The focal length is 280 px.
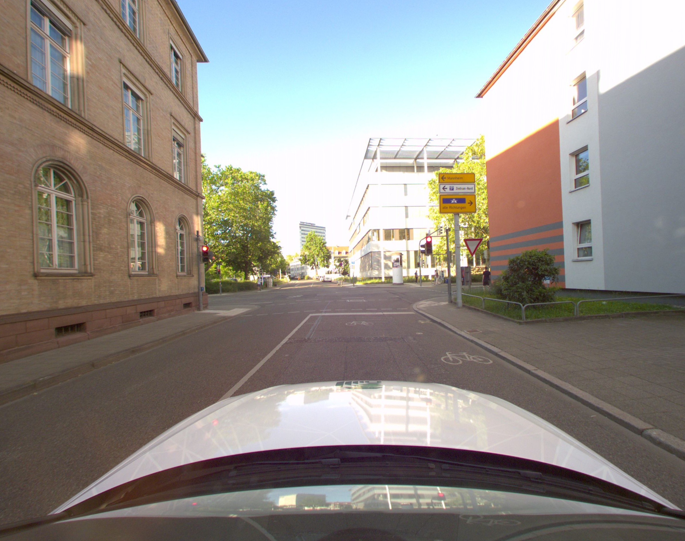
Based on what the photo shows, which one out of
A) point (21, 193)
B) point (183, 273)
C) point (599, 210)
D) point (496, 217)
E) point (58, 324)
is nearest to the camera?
point (21, 193)

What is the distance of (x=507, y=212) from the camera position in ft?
49.2

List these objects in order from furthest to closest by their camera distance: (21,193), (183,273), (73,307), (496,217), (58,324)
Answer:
1. (496,217)
2. (183,273)
3. (73,307)
4. (58,324)
5. (21,193)

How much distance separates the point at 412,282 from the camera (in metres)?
39.4

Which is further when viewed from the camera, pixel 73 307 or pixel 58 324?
pixel 73 307

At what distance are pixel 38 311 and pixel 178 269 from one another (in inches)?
262

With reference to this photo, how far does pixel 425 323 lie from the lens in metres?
8.81

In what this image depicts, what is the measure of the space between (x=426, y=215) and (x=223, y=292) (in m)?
28.7

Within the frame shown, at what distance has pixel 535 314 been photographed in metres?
7.56

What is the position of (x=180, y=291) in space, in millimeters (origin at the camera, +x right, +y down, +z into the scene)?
(-7259, 940, 12990)

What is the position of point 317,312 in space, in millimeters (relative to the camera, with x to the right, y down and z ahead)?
(-1010, 1766, 11993)

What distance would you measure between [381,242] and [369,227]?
4.96m

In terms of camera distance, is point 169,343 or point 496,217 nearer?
point 169,343

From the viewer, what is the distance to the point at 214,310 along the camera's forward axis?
1445 cm

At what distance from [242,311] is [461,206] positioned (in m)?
11.3

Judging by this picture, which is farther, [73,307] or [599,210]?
[599,210]

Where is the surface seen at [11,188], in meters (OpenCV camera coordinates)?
(-6.97, -1.70, 6.30)

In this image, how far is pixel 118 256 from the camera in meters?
9.28

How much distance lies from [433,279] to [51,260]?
34308 mm

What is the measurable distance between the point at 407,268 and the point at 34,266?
44.5 metres

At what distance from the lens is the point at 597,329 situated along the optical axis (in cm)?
610

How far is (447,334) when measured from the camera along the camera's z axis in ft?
22.9

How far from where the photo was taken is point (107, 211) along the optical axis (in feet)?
29.4
